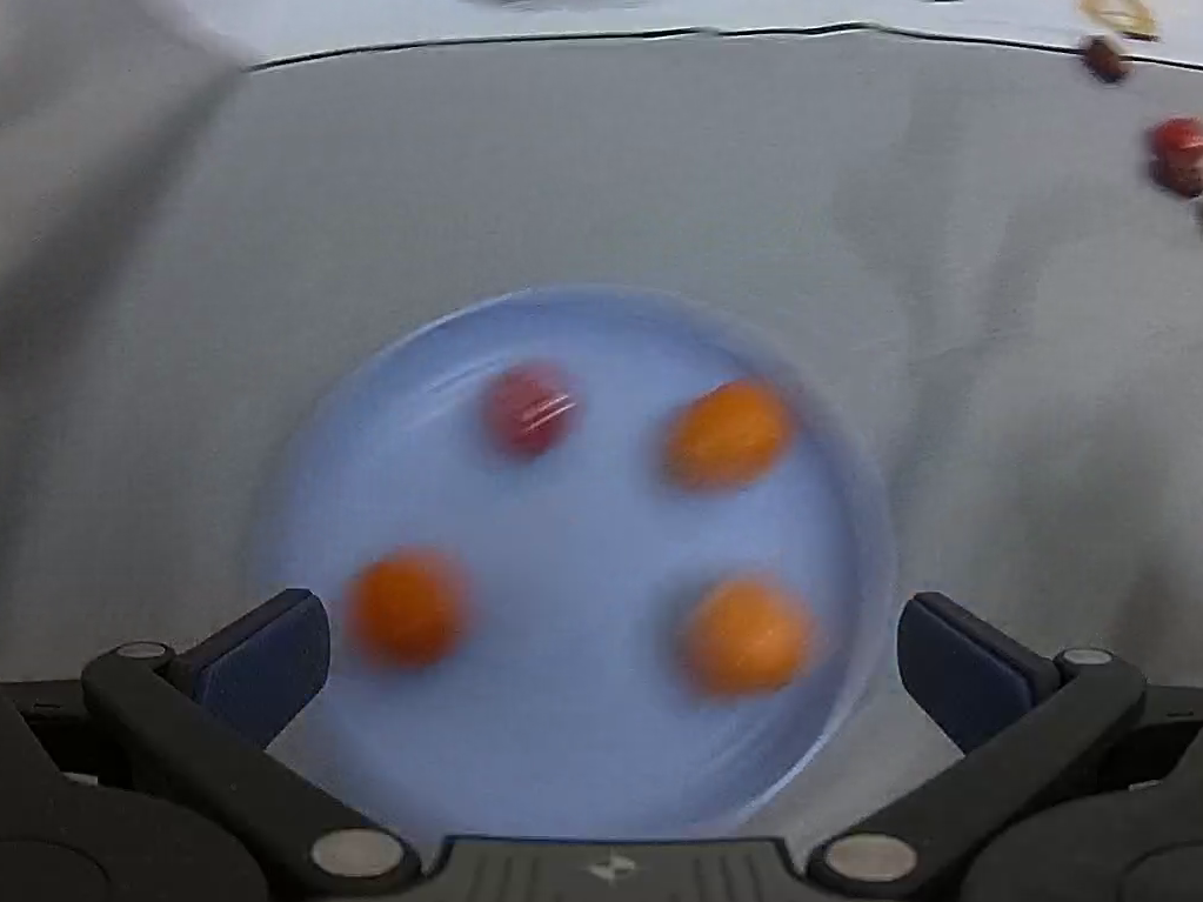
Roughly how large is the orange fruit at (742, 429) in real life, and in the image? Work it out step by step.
Physical span ≈ 4.7 cm
Endpoints: (669, 471), (785, 406)
Span in the image = sqrt((785 - 669)^2 + (471 - 406)^2) = 133 px
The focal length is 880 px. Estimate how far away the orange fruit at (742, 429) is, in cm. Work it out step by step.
Distance from the camera = focal length * physical span / span in the image = 880 * 4.7 / 133 = 31.1 cm
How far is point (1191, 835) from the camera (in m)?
0.054
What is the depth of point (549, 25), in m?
0.454
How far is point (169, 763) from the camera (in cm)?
7.0
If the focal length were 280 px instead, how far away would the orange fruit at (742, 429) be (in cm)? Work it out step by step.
Distance from the camera = focal length * physical span / span in the image = 280 * 4.7 / 133 = 9.9 cm
